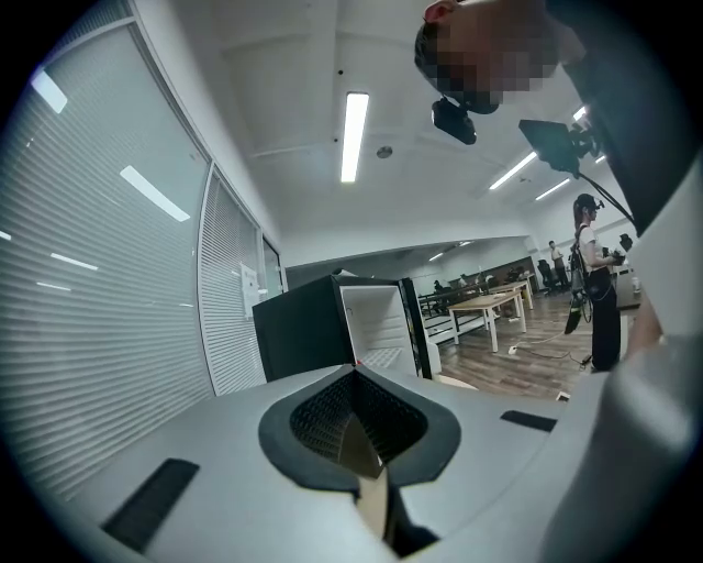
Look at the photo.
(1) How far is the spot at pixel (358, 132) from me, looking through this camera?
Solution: ~139cm
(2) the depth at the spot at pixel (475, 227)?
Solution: ~365cm
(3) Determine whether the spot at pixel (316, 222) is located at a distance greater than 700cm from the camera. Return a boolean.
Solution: False
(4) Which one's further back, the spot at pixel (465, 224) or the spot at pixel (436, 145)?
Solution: The spot at pixel (465, 224)
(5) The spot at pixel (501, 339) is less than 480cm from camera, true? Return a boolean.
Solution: True
